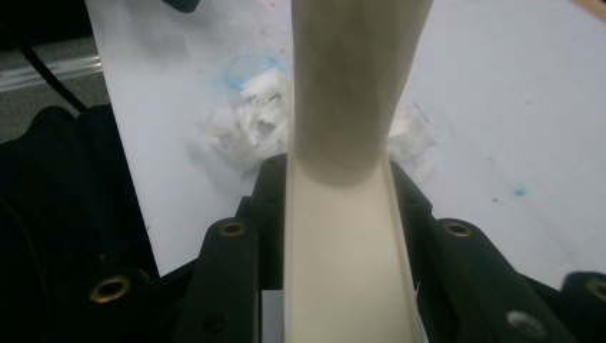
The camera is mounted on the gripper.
larger camera distance the spot at pixel [157, 247] or the brush @ [343, 236]: the spot at pixel [157, 247]
the spot at pixel [348, 182] compared to the spot at pixel [470, 152], nearer: the spot at pixel [348, 182]
the spot at pixel [560, 207] distance from viewpoint: 8.2 in
depth reading for the spot at pixel [425, 236]: 3.0 in
Euclidean distance the spot at pixel [560, 207] to the brush @ [343, 236]: 8.3 in
the spot at pixel [112, 236] distance from viewpoint: 8.5 in
camera depth of the spot at pixel [135, 263]: 8.2 in
Distance (the spot at pixel [112, 236], the spot at pixel [157, 247]): 2.9 in
